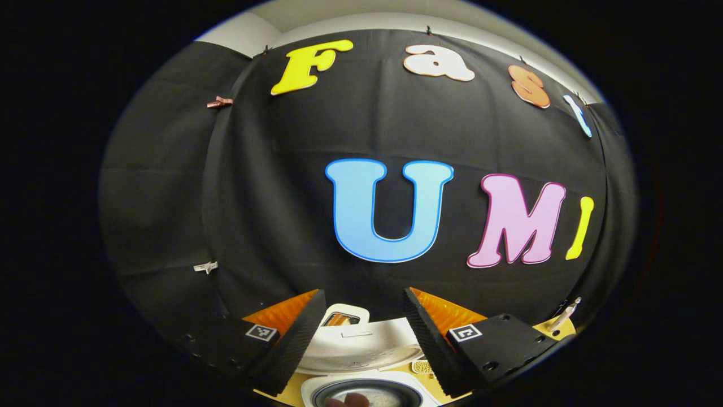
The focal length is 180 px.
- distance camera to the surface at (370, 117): 41.4 cm
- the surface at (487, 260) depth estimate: 39.5 cm
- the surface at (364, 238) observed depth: 45.0 cm
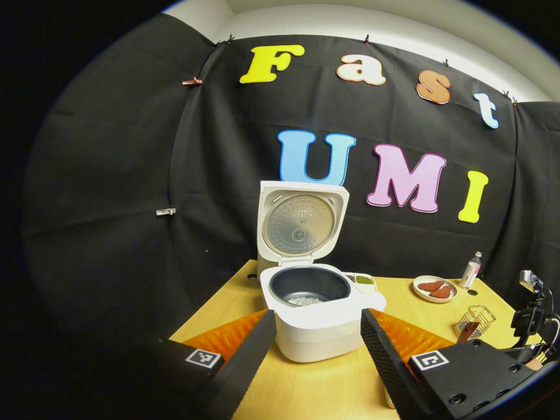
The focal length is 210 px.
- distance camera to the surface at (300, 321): 29.6 cm
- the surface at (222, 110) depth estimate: 81.2 cm
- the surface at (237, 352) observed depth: 7.9 cm
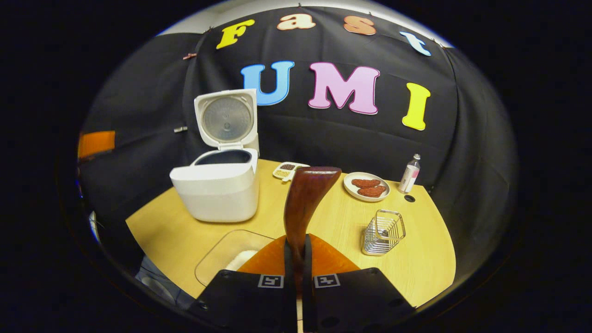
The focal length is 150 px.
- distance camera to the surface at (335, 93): 63.3 cm
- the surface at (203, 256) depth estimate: 24.7 cm
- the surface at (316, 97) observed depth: 66.8 cm
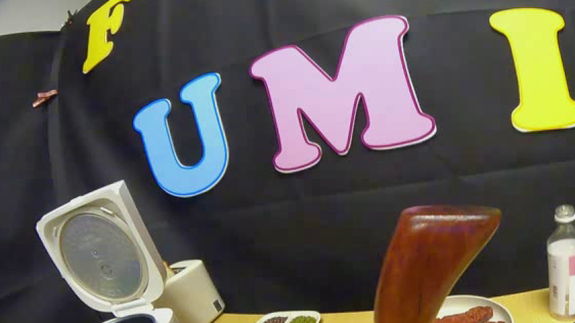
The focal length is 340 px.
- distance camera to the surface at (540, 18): 46.2 cm
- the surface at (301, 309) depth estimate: 75.4 cm
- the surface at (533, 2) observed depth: 46.6 cm
